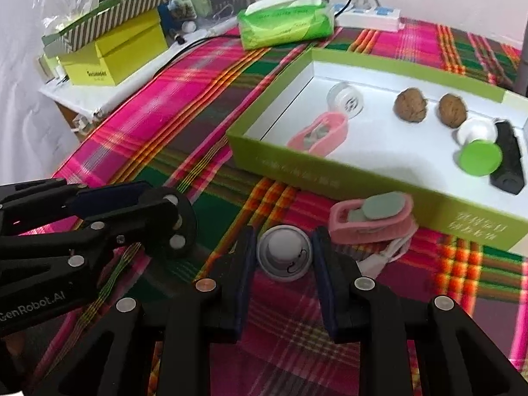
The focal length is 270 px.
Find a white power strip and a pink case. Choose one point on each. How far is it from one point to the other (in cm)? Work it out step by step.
White power strip: pixel (382, 19), depth ≈ 35.7 cm
Pink case: pixel (337, 120), depth ≈ 19.7 cm
Gap in the image plane ≈ 23.5 cm
Depth gap = 35.7 - 19.7 = 16.0 cm
Total distance = sqrt(gap in the image plane^2 + depth gap^2) = sqrt(23.5^2 + 16.0^2) = 28.4 cm
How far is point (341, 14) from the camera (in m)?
0.38
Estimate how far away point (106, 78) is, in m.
0.38
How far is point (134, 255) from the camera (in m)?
0.16
